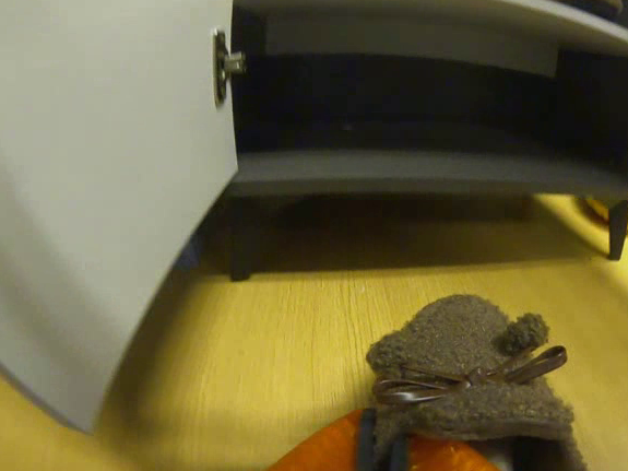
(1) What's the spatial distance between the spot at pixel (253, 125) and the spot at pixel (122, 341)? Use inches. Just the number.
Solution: 16
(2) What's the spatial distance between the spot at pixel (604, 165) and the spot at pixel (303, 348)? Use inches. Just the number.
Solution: 17
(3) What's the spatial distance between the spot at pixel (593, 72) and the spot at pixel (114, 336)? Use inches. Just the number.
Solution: 24
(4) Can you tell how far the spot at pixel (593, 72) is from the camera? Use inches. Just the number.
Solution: 13
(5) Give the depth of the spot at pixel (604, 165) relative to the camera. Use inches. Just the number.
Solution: 12
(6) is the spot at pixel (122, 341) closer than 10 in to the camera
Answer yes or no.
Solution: Yes
